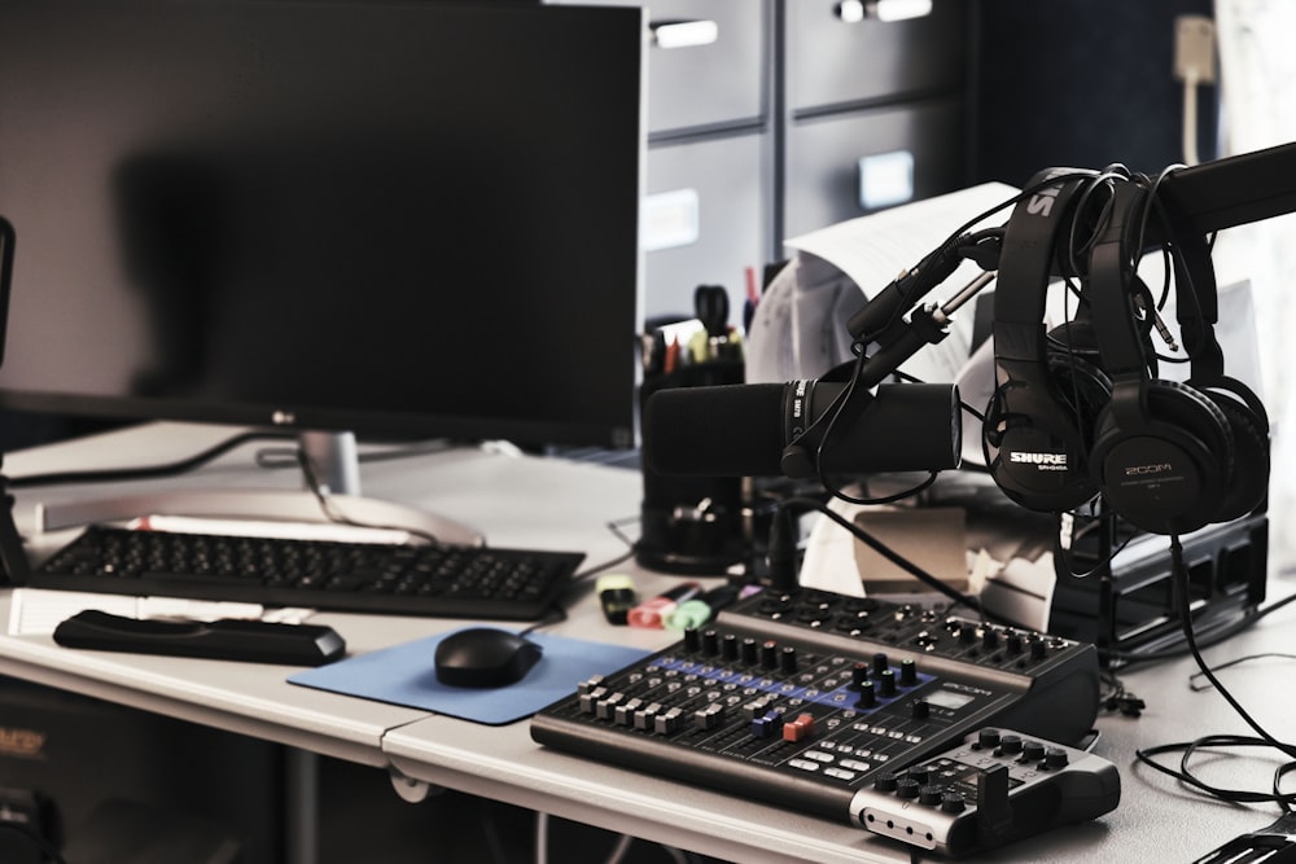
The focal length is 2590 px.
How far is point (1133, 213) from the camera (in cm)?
143.6
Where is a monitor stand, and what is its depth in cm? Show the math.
Position in the image: (272, 501)
Endpoints: (39, 505), (474, 529)
Apparent span = sqrt((474 - 39)^2 + (529 - 505)^2) = 436 px
Real span ≈ 38.1 cm
Depth = focal length * real span / apparent span = 2590 * 38.1 / 436 = 226.3 cm
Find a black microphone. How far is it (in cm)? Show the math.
Position in the image: (786, 425)
Endpoints: (643, 433), (962, 428)
Apparent span = sqrt((962 - 643)^2 + (433 - 428)^2) = 319 px
Real span ≈ 19.6 cm
Depth = focal length * real span / apparent span = 2590 * 19.6 / 319 = 159.1 cm
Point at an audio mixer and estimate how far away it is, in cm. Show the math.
Position in the image: (823, 698)
Endpoints: (532, 726), (1095, 671)
Apparent span = sqrt((1095 - 532)^2 + (726 - 671)^2) = 566 px
Real span ≈ 37.7 cm
Depth = focal length * real span / apparent span = 2590 * 37.7 / 566 = 172.5 cm
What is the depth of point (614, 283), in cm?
207.1
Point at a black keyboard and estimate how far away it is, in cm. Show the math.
Position in the image: (314, 573)
Endpoints: (46, 561), (567, 584)
Apparent span = sqrt((567 - 46)^2 + (584 - 561)^2) = 522 px
Real span ≈ 41.8 cm
Depth = focal length * real span / apparent span = 2590 * 41.8 / 522 = 207.4 cm
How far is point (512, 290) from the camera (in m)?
2.10
